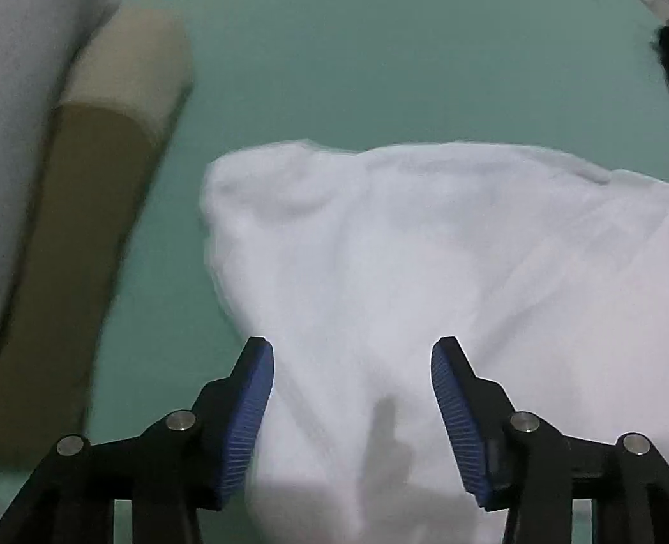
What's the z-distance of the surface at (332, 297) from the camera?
~18 centimetres
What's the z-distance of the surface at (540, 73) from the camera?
~33 centimetres
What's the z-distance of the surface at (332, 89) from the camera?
~27 centimetres
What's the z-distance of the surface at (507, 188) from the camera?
~23 centimetres
